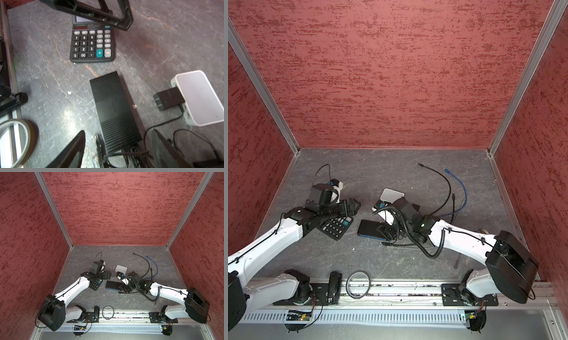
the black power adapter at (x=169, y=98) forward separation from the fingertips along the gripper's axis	0.096 m
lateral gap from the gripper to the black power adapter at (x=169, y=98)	0.109 m right
